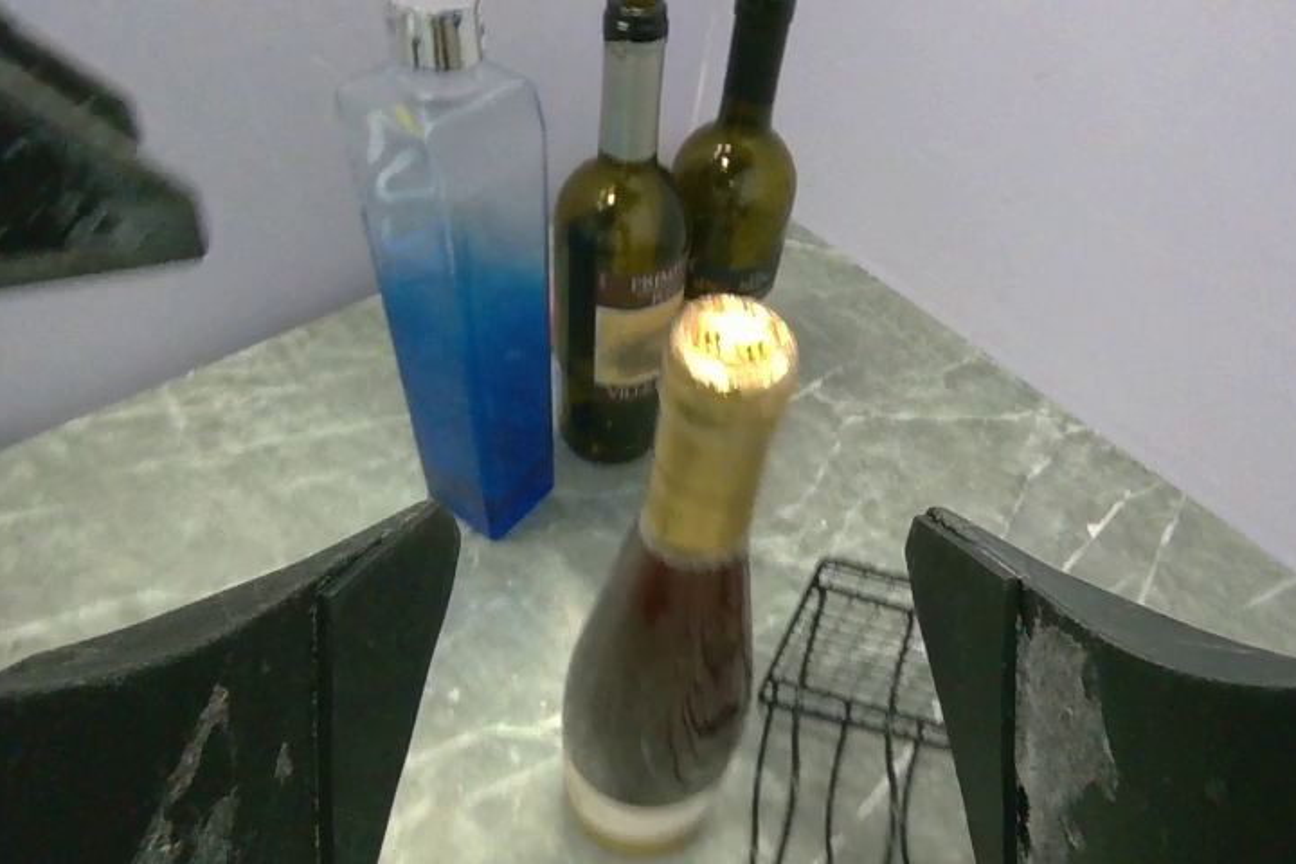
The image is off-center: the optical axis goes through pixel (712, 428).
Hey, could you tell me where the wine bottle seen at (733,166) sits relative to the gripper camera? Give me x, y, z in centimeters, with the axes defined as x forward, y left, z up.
(42.4, -1.1, 14.2)
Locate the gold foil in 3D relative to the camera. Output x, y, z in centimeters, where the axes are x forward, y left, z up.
(15.7, -0.3, 0.8)
